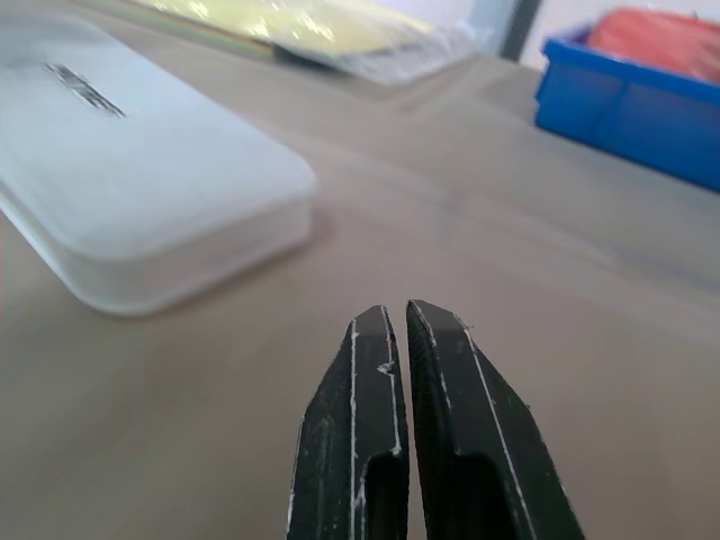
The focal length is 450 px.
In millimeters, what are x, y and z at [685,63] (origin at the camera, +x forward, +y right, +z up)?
(340, 258, 160)

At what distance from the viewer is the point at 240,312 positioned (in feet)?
0.433

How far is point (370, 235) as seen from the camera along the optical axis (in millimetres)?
179

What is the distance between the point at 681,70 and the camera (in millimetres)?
337

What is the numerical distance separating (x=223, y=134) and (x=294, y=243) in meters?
0.057

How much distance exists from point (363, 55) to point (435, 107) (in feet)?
0.266

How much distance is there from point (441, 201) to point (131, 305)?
5.77 inches

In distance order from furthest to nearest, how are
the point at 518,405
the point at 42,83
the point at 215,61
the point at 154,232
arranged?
the point at 215,61, the point at 42,83, the point at 154,232, the point at 518,405

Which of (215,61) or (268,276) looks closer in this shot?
(268,276)

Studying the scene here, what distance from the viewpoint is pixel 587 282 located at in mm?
189

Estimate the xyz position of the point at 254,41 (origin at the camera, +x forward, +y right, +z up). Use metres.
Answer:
(0.351, -0.079, 0.183)

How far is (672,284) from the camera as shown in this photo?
20.1cm

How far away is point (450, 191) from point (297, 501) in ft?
0.636

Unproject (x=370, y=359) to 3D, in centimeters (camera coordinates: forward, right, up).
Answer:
(7.1, 0.3, -1.4)

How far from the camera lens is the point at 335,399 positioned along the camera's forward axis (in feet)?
0.214

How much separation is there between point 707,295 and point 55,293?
0.259 m

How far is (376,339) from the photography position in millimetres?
76

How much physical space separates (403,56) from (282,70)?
0.127m

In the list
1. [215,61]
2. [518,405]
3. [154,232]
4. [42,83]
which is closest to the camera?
[518,405]

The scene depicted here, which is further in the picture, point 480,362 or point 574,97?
point 574,97

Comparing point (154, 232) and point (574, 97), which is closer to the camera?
point (154, 232)

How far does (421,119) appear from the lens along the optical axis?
299 millimetres

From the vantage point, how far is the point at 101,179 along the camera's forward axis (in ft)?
0.468
